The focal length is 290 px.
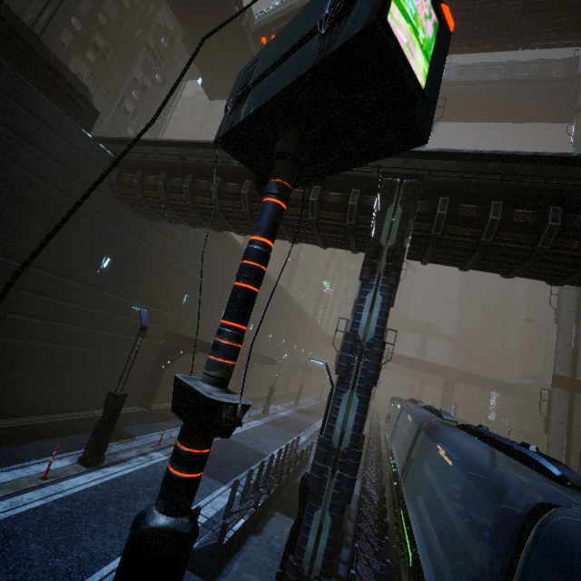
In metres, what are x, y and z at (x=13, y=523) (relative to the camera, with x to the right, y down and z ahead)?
(-6.55, 5.50, 6.86)

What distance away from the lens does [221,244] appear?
77.0 feet

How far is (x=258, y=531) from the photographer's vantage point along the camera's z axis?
930 cm

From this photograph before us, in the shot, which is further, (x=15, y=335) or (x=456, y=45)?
(x=456, y=45)

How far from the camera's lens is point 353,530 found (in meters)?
11.1

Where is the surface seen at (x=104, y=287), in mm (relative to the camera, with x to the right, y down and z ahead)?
(-9286, -159, 14531)

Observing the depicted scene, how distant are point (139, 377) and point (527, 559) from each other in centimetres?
1894

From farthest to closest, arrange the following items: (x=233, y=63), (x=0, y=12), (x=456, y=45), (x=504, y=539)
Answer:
(x=233, y=63)
(x=456, y=45)
(x=0, y=12)
(x=504, y=539)

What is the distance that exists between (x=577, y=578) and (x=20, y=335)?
16093mm

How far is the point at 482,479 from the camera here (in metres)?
6.26

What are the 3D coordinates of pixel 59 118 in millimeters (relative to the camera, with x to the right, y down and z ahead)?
(-8866, -6602, 11148)

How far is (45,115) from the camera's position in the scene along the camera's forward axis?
10742 millimetres

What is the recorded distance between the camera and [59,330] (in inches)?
501

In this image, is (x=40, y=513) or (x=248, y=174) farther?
(x=248, y=174)

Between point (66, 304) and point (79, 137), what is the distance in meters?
7.05

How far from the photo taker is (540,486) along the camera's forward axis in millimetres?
7062

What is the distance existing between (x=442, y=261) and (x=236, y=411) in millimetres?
10090

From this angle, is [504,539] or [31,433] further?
[31,433]

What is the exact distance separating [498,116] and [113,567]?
168ft

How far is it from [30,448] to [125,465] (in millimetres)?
3174

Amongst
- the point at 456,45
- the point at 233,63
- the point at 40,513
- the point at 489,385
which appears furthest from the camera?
the point at 489,385

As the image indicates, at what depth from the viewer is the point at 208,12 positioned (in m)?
20.1

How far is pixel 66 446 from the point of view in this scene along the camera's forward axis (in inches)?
431
